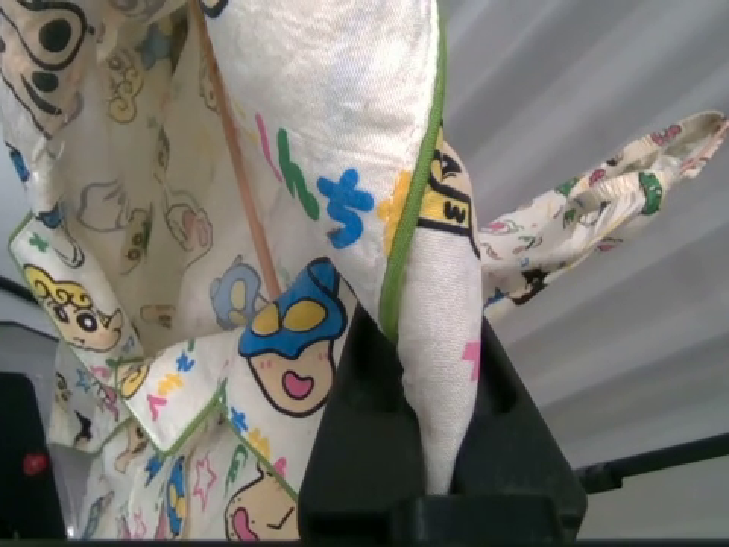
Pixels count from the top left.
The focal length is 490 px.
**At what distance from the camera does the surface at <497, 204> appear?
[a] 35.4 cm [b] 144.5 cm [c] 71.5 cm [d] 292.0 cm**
[b] 144.5 cm

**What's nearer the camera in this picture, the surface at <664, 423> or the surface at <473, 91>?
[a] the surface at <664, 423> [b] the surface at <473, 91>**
[a] the surface at <664, 423>

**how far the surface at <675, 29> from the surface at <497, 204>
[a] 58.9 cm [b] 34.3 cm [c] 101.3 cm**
[a] 58.9 cm

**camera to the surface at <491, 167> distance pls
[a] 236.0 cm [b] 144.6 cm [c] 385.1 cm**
[b] 144.6 cm

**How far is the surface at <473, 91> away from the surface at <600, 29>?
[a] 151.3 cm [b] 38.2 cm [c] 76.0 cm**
[b] 38.2 cm

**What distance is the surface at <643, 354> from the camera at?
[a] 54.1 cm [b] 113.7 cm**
[b] 113.7 cm

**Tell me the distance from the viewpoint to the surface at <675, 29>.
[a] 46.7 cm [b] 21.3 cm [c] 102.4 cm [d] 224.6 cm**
[c] 102.4 cm

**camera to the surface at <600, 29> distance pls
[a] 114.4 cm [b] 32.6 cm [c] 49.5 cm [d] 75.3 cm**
[a] 114.4 cm

